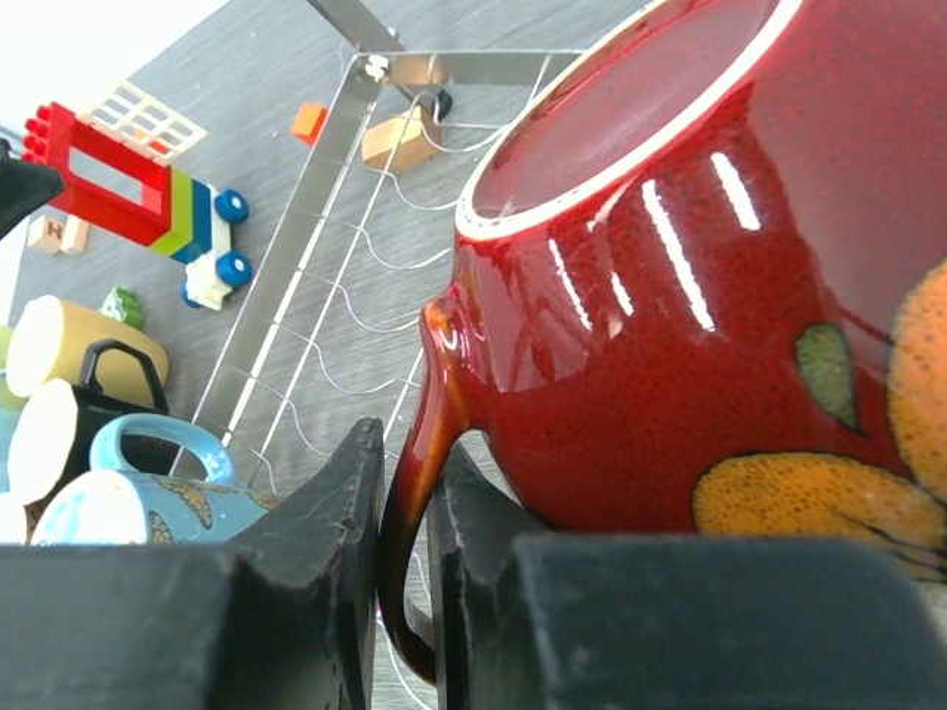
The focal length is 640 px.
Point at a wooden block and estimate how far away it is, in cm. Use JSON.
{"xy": [409, 132], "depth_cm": 43.3}
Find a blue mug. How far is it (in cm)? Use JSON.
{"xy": [122, 506], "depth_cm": 26.7}
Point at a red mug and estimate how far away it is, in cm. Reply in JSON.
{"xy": [736, 326], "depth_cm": 6.6}
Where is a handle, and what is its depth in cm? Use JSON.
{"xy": [108, 343], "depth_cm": 45.0}
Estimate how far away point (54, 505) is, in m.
0.28
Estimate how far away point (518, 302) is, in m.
0.08
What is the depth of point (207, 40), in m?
0.68
